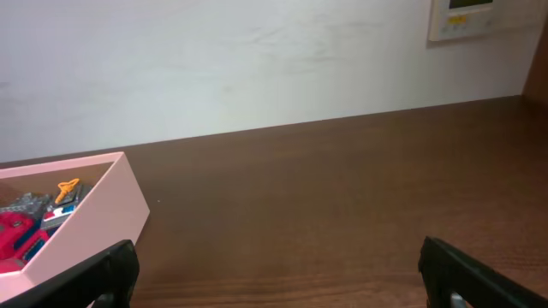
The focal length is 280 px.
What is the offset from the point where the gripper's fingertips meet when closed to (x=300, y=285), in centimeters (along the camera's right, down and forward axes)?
(2.9, 9.7, 18.1)

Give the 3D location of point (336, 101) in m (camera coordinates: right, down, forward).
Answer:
(0.141, -0.113, 0.607)

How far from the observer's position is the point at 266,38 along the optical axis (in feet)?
1.779

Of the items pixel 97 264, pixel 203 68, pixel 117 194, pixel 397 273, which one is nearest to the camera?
pixel 97 264

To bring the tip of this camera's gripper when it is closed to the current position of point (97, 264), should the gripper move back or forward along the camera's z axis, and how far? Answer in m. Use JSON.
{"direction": "back", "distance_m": 0.018}

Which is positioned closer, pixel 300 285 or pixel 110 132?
pixel 300 285

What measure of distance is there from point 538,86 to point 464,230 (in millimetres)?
491

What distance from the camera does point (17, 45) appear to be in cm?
53.7

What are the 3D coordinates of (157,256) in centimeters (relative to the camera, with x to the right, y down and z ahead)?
(-13.7, 12.5, 33.4)

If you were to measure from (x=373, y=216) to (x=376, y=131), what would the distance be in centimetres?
24.5

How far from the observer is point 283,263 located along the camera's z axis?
11.79 inches

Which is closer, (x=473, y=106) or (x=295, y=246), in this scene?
(x=295, y=246)

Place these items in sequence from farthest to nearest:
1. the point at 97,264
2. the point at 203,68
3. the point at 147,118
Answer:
the point at 147,118 > the point at 203,68 > the point at 97,264

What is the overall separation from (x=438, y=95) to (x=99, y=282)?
689 millimetres

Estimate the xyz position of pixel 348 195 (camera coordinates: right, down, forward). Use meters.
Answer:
(0.106, 0.059, 0.385)

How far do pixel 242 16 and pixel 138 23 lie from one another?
0.654 feet

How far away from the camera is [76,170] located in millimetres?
362

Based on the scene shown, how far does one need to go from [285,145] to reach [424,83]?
0.332m

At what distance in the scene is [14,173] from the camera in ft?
1.198

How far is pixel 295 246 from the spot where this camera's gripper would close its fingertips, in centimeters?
23.7

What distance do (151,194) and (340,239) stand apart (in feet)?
1.007

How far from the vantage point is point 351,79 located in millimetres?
584

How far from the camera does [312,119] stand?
2.053 ft

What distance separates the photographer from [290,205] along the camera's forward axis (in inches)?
15.01

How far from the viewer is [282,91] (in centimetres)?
59.3

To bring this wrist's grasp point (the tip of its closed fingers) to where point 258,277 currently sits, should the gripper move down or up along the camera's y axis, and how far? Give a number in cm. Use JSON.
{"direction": "down", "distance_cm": 9.6}
